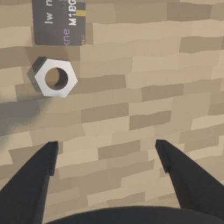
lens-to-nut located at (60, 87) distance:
9.0 in
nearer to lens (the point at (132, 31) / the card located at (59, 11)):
the card located at (59, 11)
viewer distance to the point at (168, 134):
12.8 in
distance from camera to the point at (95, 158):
11.6 in
